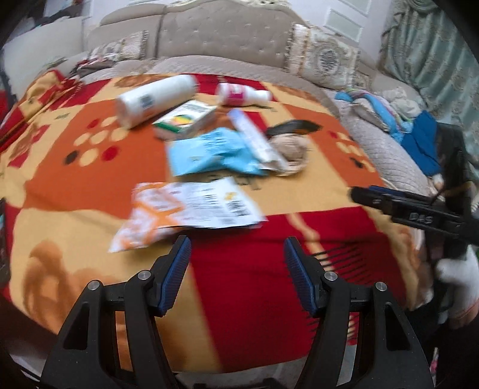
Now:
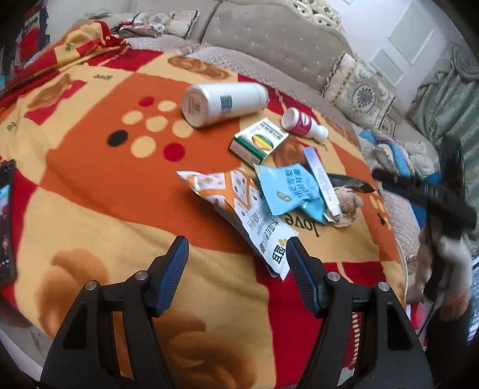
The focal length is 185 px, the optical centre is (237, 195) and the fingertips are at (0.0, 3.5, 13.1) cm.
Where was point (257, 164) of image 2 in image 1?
[178, 140]
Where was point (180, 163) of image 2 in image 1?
[114, 160]
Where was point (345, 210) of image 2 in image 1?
[288, 156]
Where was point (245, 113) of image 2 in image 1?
[176, 103]
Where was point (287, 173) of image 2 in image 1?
[206, 138]
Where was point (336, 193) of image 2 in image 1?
[270, 141]
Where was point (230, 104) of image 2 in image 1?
[150, 100]
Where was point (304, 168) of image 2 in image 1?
[229, 129]
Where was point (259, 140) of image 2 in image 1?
[177, 119]
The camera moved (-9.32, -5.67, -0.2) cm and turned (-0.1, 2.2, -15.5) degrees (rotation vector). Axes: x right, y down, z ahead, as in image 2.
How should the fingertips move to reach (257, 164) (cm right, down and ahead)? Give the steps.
In image 1: (178, 140)
Lens distortion: small
Corrected for the turn = (178, 140) rotated by (0.1, -2.2, 15.5) degrees = (187, 124)
Disparity in x = 187 - 257 = -70 px
Pixels from centre = 187 - 237 = -50 px
Depth = (focal length * move right - pixels from centre * move ahead) / disparity = (185 * (-9.32) - (-50) * (-0.2)) / (-70) = (-1724.2 - 10) / (-70) = -1734.2 / (-70) = 24.8 cm
Right of the camera = (x - centre x) * depth / focal length = (257 - 237) * 24.8 / 185 = 2.7 cm
Down from the camera = (y - centre y) * depth / focal length = (164 - 195) * 24.8 / 185 = -4.2 cm
From the fingertips = (right, down, depth) - fingertips = (2.7, -4.2, 24.8) - (0.0, 3.5, 13.1) = (2.7, -7.7, 11.7) cm
Between the fingers? no
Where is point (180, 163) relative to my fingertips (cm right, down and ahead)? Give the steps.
In image 1: (114, 160)
Lens distortion: too large to triangulate
Estimated depth: about 20.9 cm
Right of the camera: about -6.7 cm
Down from the camera: about -3.8 cm
From the fingertips = (right, down, depth) - fingertips = (-6.7, -3.8, 20.9) - (0.0, 3.5, 13.1) = (-6.7, -7.3, 7.8) cm
Between the fingers? no
